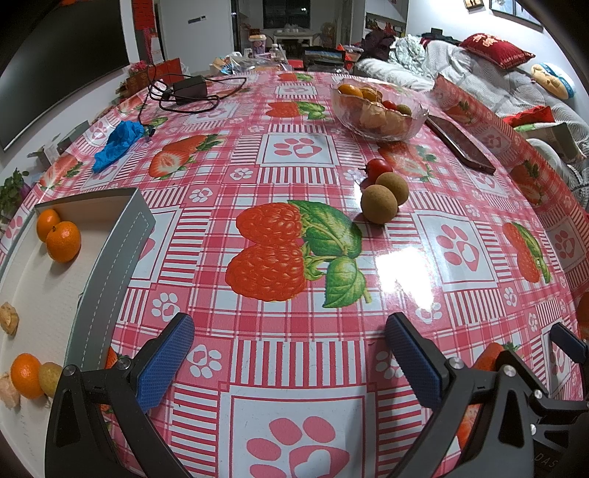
What's the distance to the small red tomato at column 379, row 168 from the camera position? Tell me briefly. -> Depth: 164 millimeters.
What's the distance to the blue crumpled glove at column 118, row 145 from the camera position? Tell me briefly. -> Depth: 226 millimeters.
What's the distance to the dark phone at column 460, row 142 from the camera position? Tell me briefly. -> Depth: 240 millimeters.
What's the distance to the grey-walled tray at column 110, row 250 from the camera position? Tell me briefly. -> Depth: 102 millimeters.
What's the distance to the point at column 277, row 233 from the camera position? Tell me briefly. -> Depth: 144 millimeters.
What's the distance to the point at column 295, row 92 from the camera position? Tell me briefly. -> Depth: 329 millimeters.
Please report the distance between the lens and the point at column 265, row 424. Answer in a sentence. -> It's 81 millimeters away.
